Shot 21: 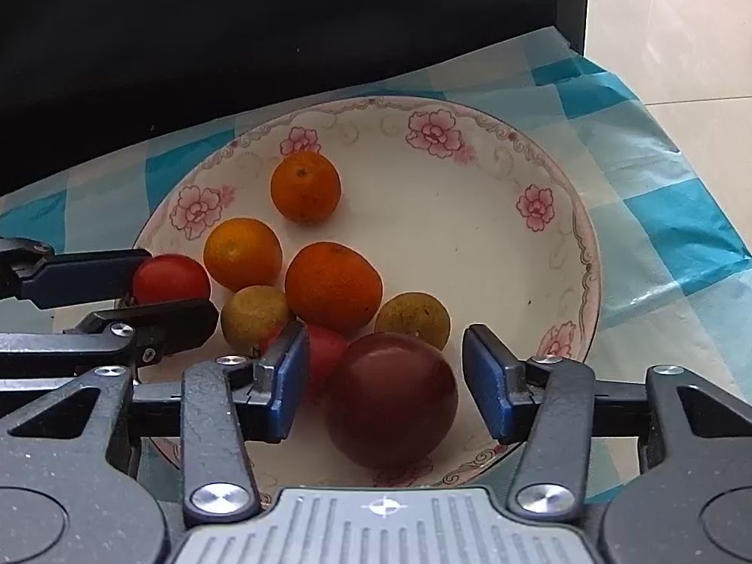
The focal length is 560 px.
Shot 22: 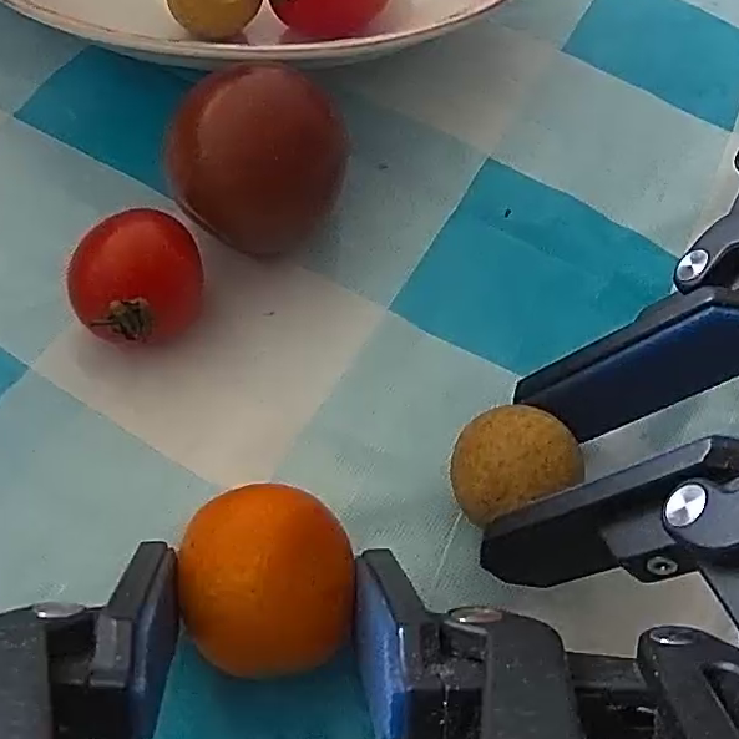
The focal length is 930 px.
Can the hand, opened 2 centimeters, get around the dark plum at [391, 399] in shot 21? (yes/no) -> no
